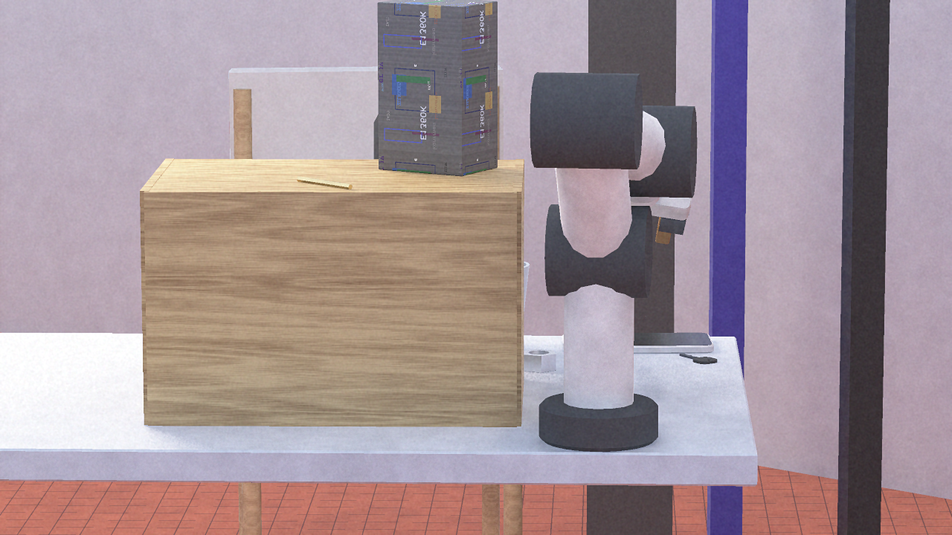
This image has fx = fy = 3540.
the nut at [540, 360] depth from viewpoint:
3.50 meters.
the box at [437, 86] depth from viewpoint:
3.32 meters.
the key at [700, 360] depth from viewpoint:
3.55 meters.
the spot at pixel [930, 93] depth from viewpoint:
6.18 meters.
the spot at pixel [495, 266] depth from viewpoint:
3.23 meters.
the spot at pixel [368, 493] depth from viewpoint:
6.32 meters.
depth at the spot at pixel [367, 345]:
3.24 meters.
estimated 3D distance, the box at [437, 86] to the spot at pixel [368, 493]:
3.06 meters.
